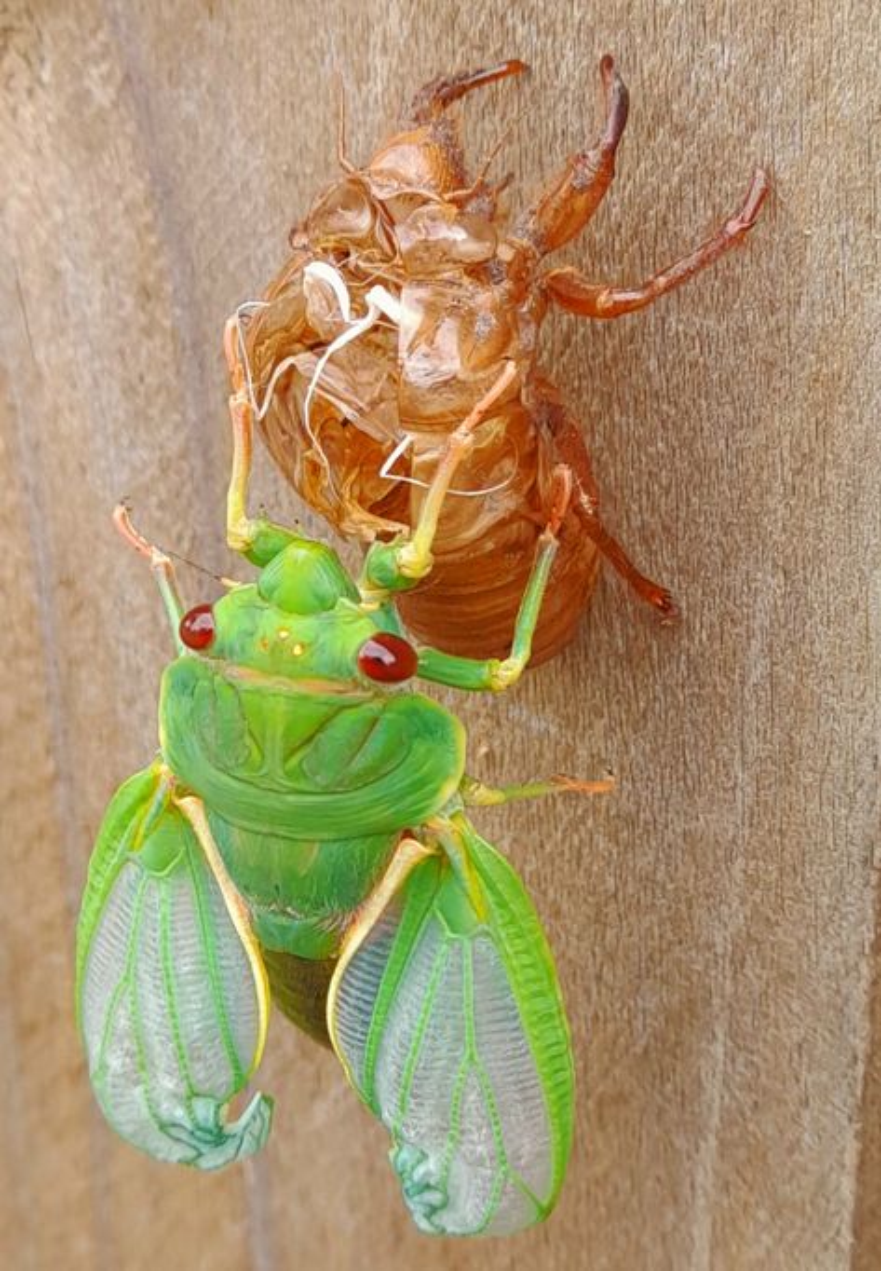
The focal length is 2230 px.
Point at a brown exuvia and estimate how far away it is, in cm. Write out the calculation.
Position in the image: (433, 355)
Edges: (433, 81), (466, 651)
Span in the image = sqrt((466 - 433)^2 + (651 - 81)^2) = 571 px
Real span ≈ 3.6 cm
Depth = focal length * real span / span in the image = 2230 * 3.6 / 571 = 14.1 cm
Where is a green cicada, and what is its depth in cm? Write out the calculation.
Position in the image: (330, 882)
Edges: (233, 353), (420, 1225)
Span in the image = sqrt((420 - 233)^2 + (1225 - 353)^2) = 892 px
Real span ≈ 5.7 cm
Depth = focal length * real span / span in the image = 2230 * 5.7 / 892 = 14.2 cm
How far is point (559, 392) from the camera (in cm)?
14.2
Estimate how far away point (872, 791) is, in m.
0.129
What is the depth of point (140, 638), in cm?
18.0
